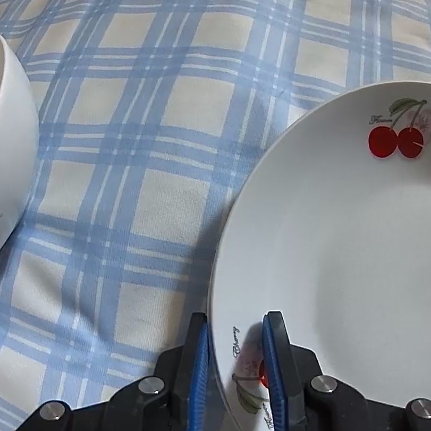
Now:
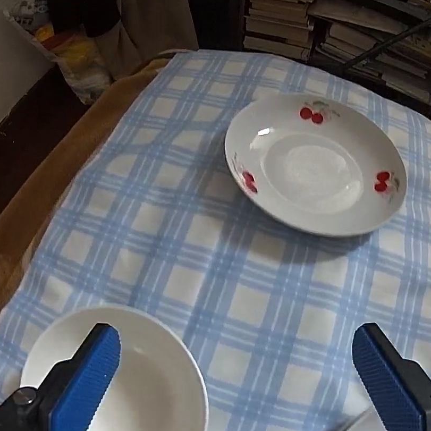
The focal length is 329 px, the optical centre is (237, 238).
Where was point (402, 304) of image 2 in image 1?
[360, 24]
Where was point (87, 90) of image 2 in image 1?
out of view
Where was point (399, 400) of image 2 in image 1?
on the gripper
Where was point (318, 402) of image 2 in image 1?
[235, 132]
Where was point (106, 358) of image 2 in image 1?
on the gripper
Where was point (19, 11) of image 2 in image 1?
out of view
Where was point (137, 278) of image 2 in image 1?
hidden
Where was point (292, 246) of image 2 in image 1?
out of view
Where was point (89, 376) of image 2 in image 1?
on the gripper
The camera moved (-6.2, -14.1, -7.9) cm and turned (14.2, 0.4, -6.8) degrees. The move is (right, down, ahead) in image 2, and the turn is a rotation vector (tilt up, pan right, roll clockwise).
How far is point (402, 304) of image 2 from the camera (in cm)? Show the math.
In image 1: (360, 24)
Lens distortion: too large to triangulate
Estimated depth ~ 26.9 cm
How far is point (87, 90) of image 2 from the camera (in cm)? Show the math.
In image 1: out of view, so can't triangulate
Estimated depth ~ 89.8 cm
